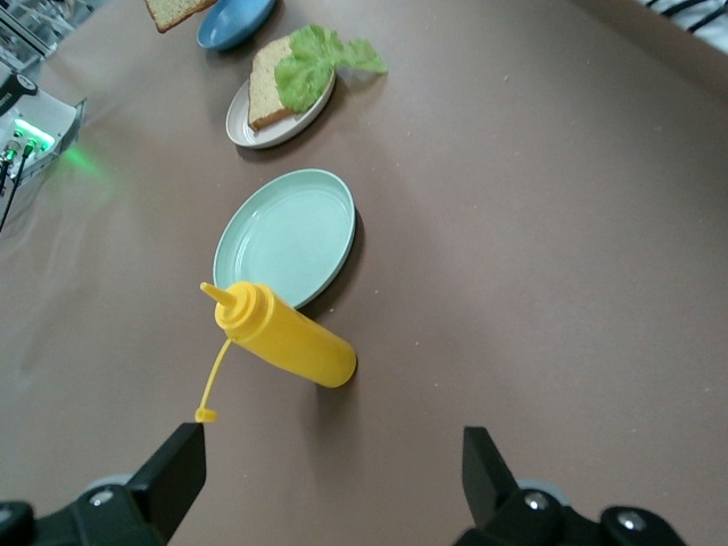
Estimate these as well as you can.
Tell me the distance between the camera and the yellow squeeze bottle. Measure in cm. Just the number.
31.4
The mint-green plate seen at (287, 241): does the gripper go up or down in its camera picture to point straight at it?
up
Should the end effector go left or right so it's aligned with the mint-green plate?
left
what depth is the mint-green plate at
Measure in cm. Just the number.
53.8
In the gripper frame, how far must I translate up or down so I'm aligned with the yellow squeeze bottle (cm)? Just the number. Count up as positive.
0.7
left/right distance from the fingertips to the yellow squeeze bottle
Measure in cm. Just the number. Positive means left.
6.5
